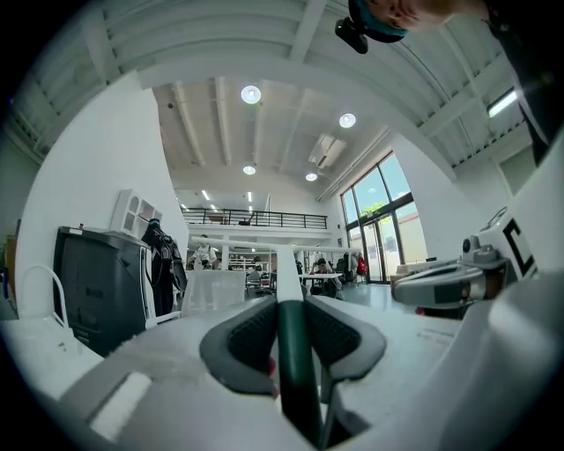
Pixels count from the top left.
**What's the camera's distance to the point at 233,158? Tell me briefly.**
5.72 metres from the camera.

**Looking from the camera, how much further away is the point at 235,262 than the point at 404,205? Tell me briefly.**
Looks like 2.69 metres.

**What's the depth to the point at 267,140? Tell me briefly.**
Maybe 4.80 metres.

**Tell me how far into the scene the point at 365,195 sits, measured from the camera. Answer in a sentence.**
The point at 365,195 sits about 4.64 metres away.

